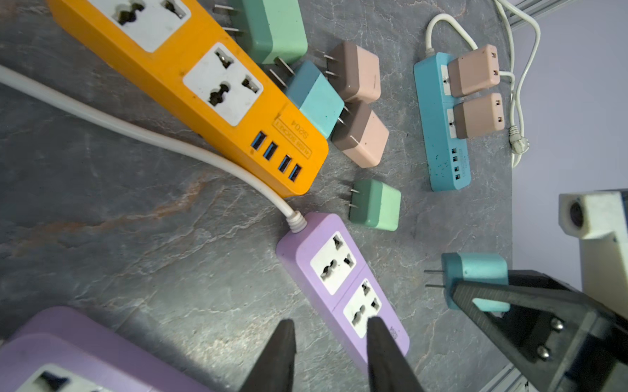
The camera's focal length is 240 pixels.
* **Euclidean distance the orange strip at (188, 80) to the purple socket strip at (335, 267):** 5.8 inches
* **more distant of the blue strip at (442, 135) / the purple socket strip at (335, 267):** the blue strip
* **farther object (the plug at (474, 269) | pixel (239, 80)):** the plug at (474, 269)
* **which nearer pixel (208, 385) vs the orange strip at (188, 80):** the orange strip at (188, 80)
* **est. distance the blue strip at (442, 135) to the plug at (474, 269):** 6.5 inches
